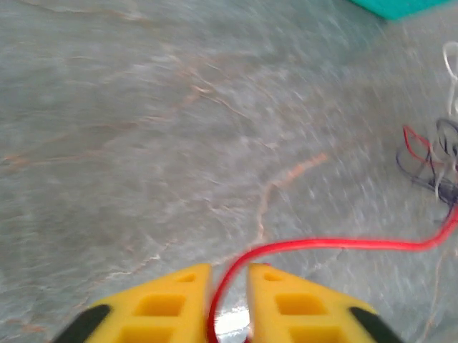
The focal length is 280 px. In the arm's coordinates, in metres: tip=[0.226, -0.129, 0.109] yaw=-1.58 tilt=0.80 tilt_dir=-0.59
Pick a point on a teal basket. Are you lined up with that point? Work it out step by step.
Teal basket: pixel (383, 11)
Going straight down, the gripper lands at: (154, 252)
Gap right in the image ≈ 0.243 m
Gap up in the image ≈ 0.255 m
Image right, in the arm's axes = (cos(yaw), sin(yaw)) = (cos(-1.58), sin(-1.58)) = (-0.009, -1.000)
Image up, in the arm's axes = (-sin(yaw), cos(yaw)) = (1.000, -0.009)
Move = gap right × image right + gap up × image up = 0.243 × (-0.009, -1.000) + 0.255 × (1.000, -0.009) = (0.253, -0.245) m
New position = tip + move = (0.226, -0.129) + (0.253, -0.245) = (0.479, -0.374) m
Distance to move = √(0.253² + (-0.245)²) = 0.352 m
Lined up (within 0.02 m)? 0.352 ≥ 0.02, so no
